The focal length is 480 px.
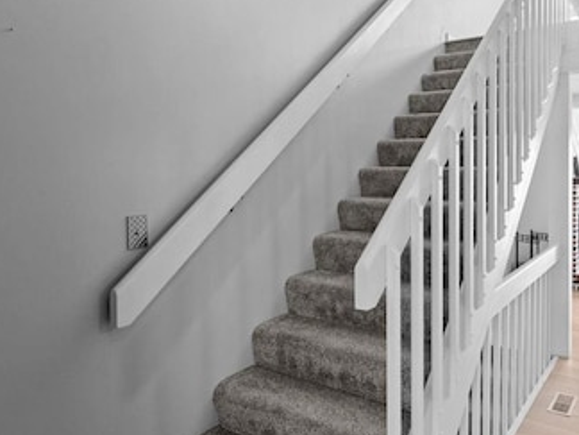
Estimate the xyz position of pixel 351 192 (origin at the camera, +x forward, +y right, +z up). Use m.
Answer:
(2.76, 0.37, 0.15)

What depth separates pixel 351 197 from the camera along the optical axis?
274 cm

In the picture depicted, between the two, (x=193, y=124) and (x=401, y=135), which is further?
(x=401, y=135)

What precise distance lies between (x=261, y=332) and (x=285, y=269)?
12.3 inches

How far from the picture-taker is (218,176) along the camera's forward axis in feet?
6.67

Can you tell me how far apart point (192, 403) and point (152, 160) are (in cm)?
96

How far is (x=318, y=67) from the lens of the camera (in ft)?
7.96

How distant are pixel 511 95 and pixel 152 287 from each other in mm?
1684

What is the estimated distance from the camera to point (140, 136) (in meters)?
1.82

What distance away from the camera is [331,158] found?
102 inches

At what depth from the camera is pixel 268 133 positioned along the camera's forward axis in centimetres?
210

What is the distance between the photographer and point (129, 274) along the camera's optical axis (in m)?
1.77

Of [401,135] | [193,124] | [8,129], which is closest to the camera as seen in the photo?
[8,129]

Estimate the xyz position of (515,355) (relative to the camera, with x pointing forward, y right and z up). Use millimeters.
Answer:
(2375, 1190, -725)

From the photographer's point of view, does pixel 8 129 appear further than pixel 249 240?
No

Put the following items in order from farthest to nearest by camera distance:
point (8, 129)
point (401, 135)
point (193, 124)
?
point (401, 135), point (193, 124), point (8, 129)

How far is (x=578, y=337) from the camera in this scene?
3.51m

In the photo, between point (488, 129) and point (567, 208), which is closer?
point (488, 129)

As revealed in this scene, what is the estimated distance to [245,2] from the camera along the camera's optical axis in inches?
82.0

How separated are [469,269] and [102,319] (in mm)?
1266

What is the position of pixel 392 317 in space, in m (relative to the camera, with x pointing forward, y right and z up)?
(1.30, 0.29, -0.27)

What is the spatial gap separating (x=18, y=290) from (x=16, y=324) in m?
0.10

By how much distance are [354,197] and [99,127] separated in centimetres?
144
